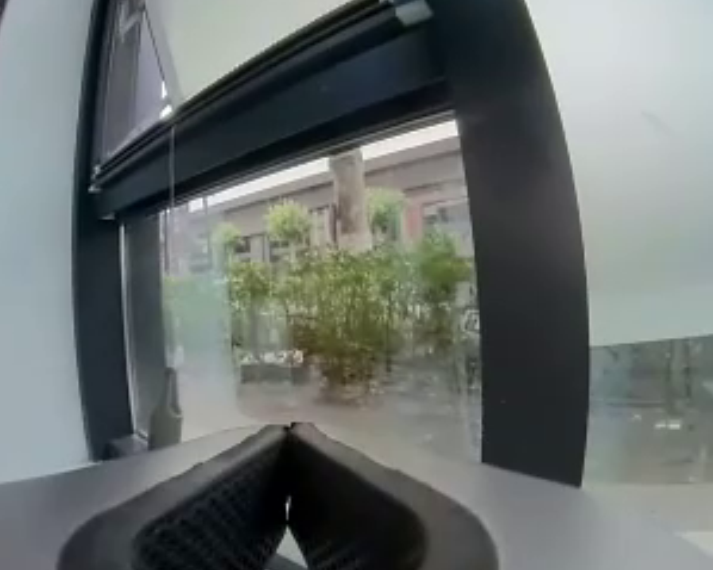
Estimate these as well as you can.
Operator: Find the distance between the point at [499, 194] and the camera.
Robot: About 26 centimeters from the camera.
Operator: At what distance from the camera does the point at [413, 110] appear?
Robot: 37 centimeters or so.
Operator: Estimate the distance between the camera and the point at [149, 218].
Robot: Roughly 75 centimeters.
